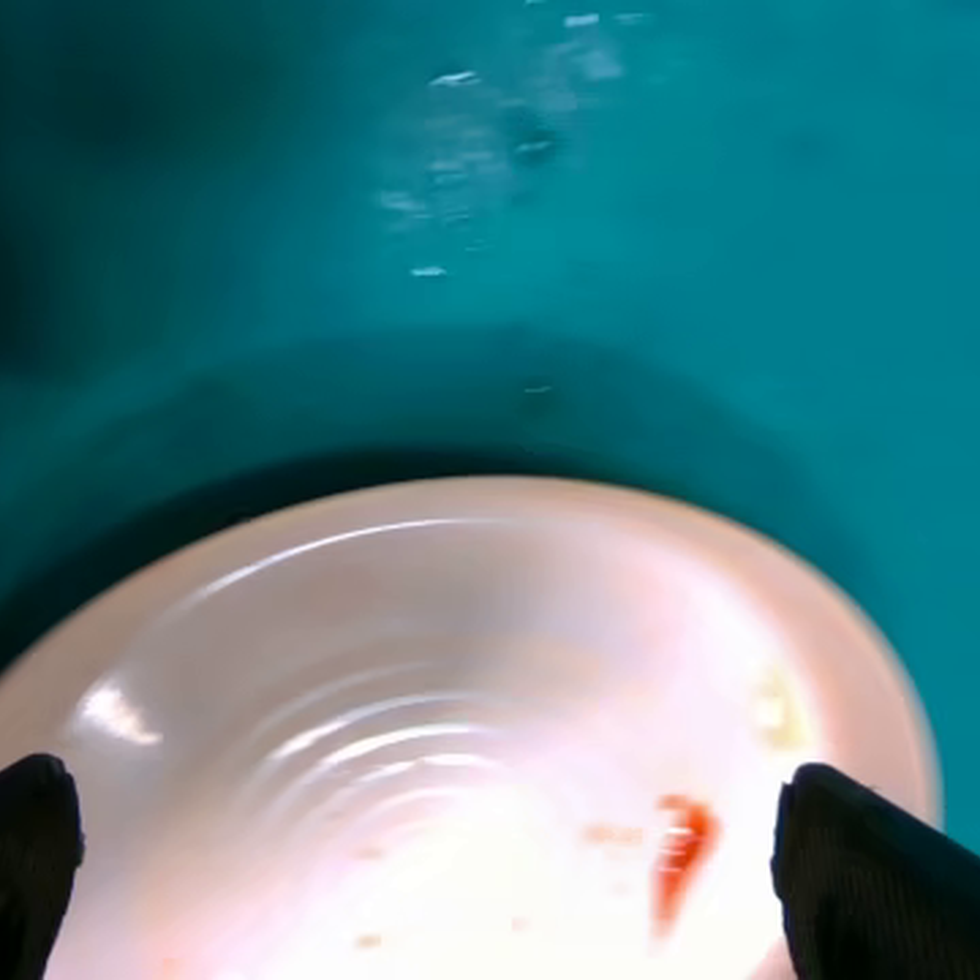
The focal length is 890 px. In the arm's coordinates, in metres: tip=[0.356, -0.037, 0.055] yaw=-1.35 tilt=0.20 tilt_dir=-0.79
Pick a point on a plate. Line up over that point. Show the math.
Plate: at (385, 709)
Where the gripper would land: (366, 588)
Gap right in the picture ~ 0.002 m
Gap up in the picture ~ -0.026 m
Picture right, in the arm's axes = (cos(yaw), sin(yaw)) = (cos(-1.35), sin(-1.35)) = (0.219, -0.976)
Picture up, in the arm's axes = (-sin(yaw), cos(yaw)) = (0.976, 0.219)
Move = gap right * picture right + gap up * picture up = 0.002 * (0.219, -0.976) + (-0.026) * (0.976, 0.219) = (-0.025, -0.008) m
Goal = tip + move = (0.356, -0.037) + (-0.025, -0.008) = (0.331, -0.045) m
Distance to move = sqrt((-0.025)**2 + (-0.008)**2) = 0.026 m
Lined up already (within 0.02 m)? 0.026 >= 0.02, so no
